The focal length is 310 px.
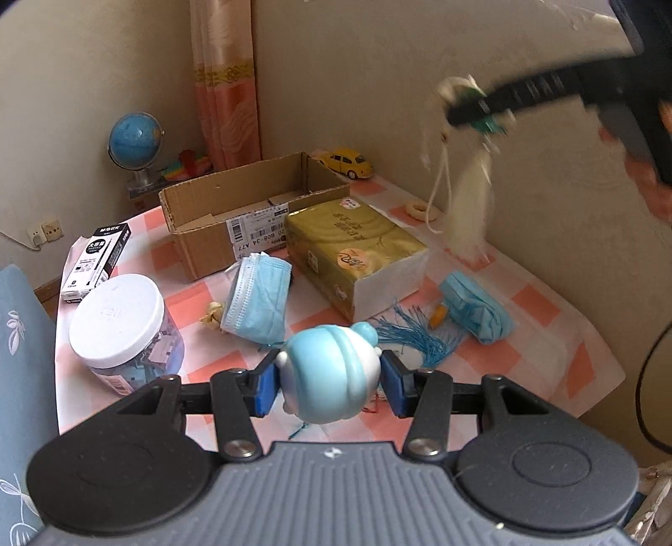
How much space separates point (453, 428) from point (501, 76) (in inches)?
15.85

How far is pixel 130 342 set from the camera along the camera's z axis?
7.98 inches

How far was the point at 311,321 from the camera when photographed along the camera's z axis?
0.307m

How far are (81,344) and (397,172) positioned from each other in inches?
20.72

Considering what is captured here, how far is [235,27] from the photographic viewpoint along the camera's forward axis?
0.634 m

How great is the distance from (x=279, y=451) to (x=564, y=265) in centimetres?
41.9

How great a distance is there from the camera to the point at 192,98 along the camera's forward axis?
100.9 cm

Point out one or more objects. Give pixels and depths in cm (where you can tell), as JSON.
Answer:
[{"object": "checked worktop", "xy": [546, 319], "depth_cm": 30.1}, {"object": "cardboard box", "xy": [219, 219]}]

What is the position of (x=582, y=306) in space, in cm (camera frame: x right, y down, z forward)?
(33.3, 3.3, 31.9)

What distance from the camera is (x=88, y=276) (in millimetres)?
323

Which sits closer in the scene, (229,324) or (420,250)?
(229,324)

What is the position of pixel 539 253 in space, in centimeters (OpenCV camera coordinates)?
(28.0, -3.9, 35.7)

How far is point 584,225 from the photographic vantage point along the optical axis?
0.285 meters

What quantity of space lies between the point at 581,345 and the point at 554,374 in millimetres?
90

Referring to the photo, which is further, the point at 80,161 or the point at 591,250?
the point at 80,161

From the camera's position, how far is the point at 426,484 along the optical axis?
4.9 centimetres

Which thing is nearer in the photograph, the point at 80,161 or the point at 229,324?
the point at 229,324

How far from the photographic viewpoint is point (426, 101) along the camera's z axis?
40.6 cm
